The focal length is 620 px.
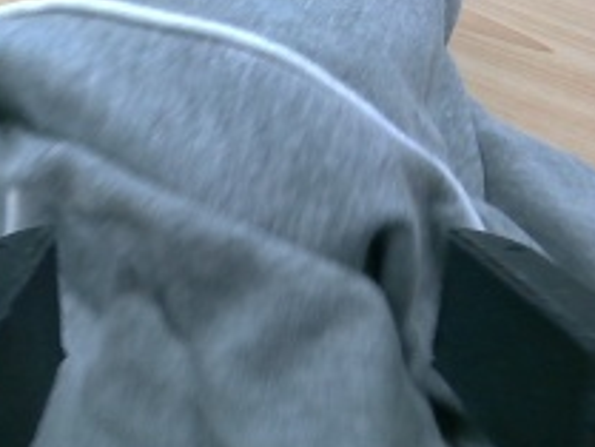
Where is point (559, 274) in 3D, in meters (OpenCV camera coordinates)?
(0.034, 0.007, 0.088)

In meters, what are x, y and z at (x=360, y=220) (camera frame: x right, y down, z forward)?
(0.009, 0.000, 0.101)

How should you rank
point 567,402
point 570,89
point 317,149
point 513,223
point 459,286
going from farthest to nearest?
point 570,89 > point 513,223 > point 317,149 > point 459,286 > point 567,402

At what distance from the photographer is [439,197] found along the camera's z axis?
4.68 inches

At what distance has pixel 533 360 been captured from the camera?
80 mm

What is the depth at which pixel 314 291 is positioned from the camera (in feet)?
0.318

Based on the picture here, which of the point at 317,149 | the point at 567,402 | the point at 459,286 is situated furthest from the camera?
the point at 317,149

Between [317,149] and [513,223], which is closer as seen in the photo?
[317,149]

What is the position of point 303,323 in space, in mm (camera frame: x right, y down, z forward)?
(1, 15, 97)

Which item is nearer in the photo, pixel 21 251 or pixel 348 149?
pixel 21 251

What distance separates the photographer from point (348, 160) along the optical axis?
4.28 inches

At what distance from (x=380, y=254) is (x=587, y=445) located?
42 millimetres

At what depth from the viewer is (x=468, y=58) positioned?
0.251 meters

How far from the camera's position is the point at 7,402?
0.067m

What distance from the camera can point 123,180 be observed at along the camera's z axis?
0.338ft

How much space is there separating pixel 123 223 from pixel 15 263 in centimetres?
2.4

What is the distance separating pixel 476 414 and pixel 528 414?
0.012 m

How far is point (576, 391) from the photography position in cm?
7.3

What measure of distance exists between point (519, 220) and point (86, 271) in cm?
11.6

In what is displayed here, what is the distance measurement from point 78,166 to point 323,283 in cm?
4.8

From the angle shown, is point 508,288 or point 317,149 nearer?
point 508,288

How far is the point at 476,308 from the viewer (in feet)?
0.301

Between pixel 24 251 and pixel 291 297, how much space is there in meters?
0.041
